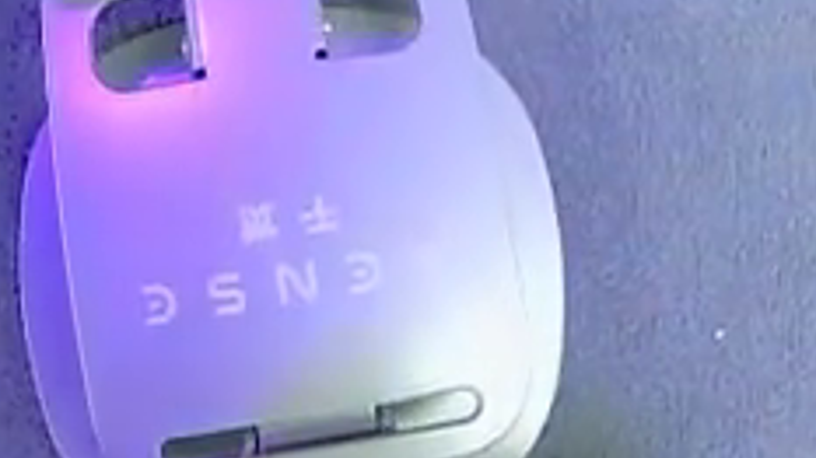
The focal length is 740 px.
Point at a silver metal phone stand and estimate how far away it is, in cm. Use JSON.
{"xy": [288, 288], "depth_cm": 9.2}
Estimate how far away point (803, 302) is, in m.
0.12
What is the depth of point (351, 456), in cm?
9.3
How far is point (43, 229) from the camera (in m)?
0.11
